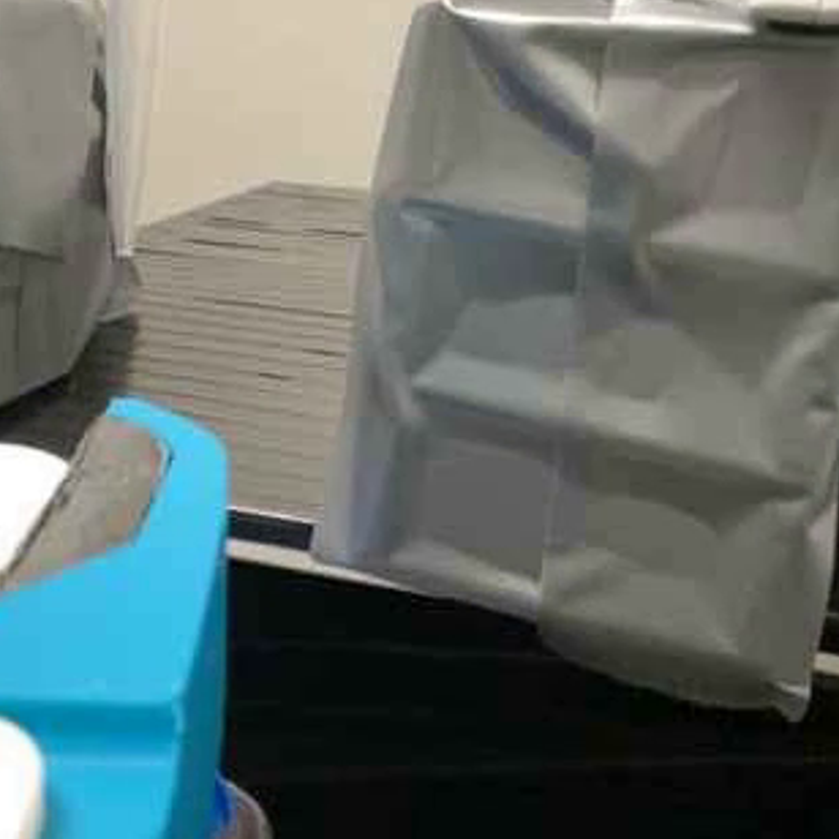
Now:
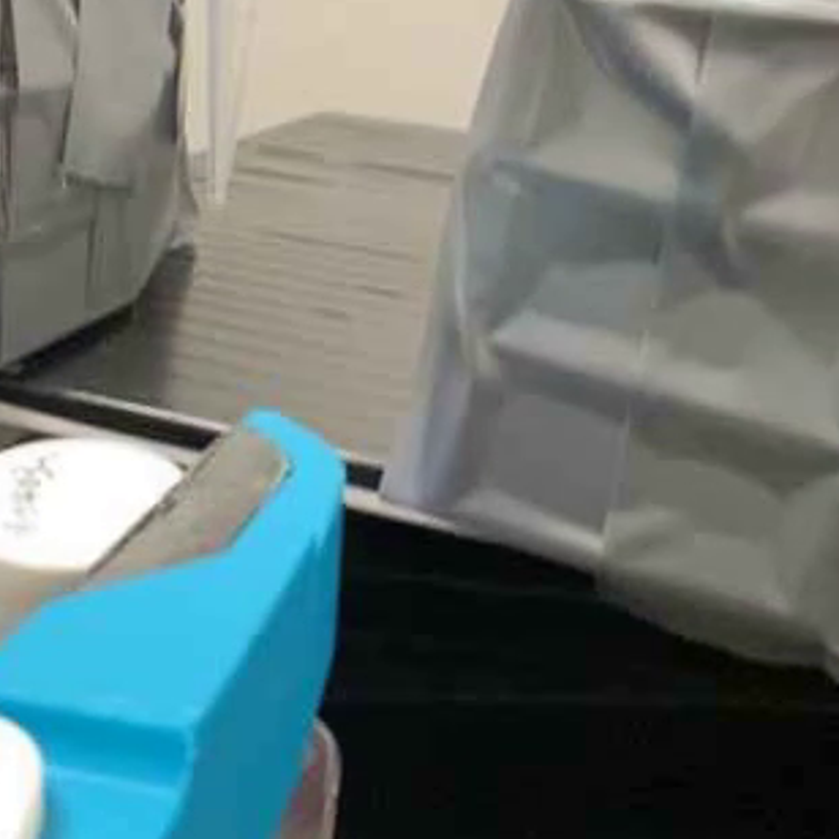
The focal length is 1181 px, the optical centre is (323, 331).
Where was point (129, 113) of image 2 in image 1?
[52, 179]
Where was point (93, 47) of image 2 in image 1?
[10, 114]
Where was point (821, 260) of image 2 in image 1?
[735, 281]
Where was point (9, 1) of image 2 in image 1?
out of view
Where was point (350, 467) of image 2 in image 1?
[285, 527]
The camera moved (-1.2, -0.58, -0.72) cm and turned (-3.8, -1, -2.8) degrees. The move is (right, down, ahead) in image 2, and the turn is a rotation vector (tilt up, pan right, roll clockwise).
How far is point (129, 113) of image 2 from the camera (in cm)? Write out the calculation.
Same point in image 1: (52, 179)
Lens distortion: small
Without the rotation = (52, 179) rotated by (3.8, 1, 2.8) degrees = (80, 87)
Shift in x = 80 − 129 = -49 px
Pixels from centre = 80 − 323 = -243 px
Depth = (focal length × move right − pixels from centre × move ahead) ÷ shift = (1181 × (-1.2) − (-243) × (-0.72)) ÷ (-49) = (-1417.2 − 174.96) ÷ (-49) = -1592.16 ÷ (-49) = 32.5 cm
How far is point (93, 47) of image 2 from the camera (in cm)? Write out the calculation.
Same point in image 1: (10, 114)
Lens distortion: small
Without the rotation = (10, 114) rotated by (3.8, 1, 2.8) degrees = (40, 18)
Shift in x = 40 − 93 = -53 px
Pixels from centre = 40 − 323 = -283 px
Depth = (focal length × move right − pixels from centre × move ahead) ÷ shift = (1181 × (-1.2) − (-283) × (-0.72)) ÷ (-53) = (-1417.2 − 203.76) ÷ (-53) = -1620.96 ÷ (-53) = 30.6 cm
